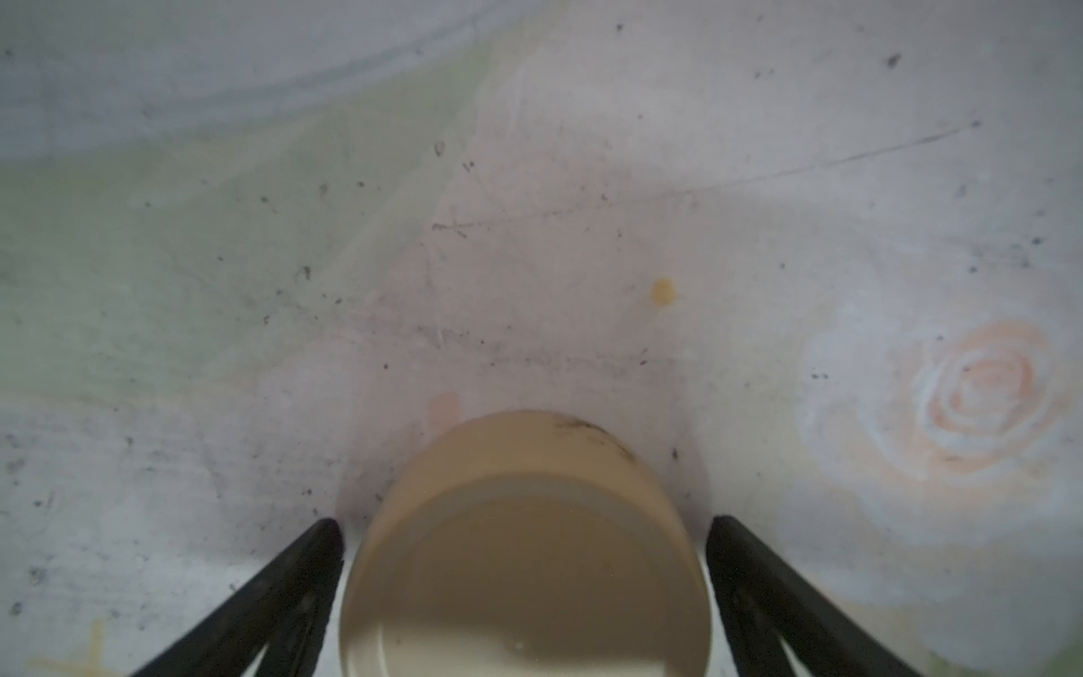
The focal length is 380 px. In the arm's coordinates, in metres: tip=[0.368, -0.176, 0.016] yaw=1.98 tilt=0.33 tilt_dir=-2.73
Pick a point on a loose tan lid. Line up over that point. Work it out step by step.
Loose tan lid: at (528, 557)
Going straight down, the gripper lands at: (530, 542)
Offset right in the picture ≈ -0.001 m
Offset up in the picture ≈ 0.011 m, after correcting for the viewing angle (in raw pixels, the point is below the landing spot)
Picture right, in the arm's axes = (cos(yaw), sin(yaw)) = (cos(1.98), sin(1.98)) = (-0.398, 0.917)
Picture up, in the arm's axes = (-sin(yaw), cos(yaw)) = (-0.917, -0.398)
Move = offset right × picture right + offset up × picture up = -0.001 × (-0.398, 0.917) + 0.011 × (-0.917, -0.398) = (-0.010, -0.005) m
Goal = tip + move = (0.368, -0.176) + (-0.010, -0.005) = (0.358, -0.181) m
Length of the move = √((-0.010)² + (-0.005)²) = 0.011 m
Lined up to begin with (within 0.02 m)? 0.011 < 0.02, so yes
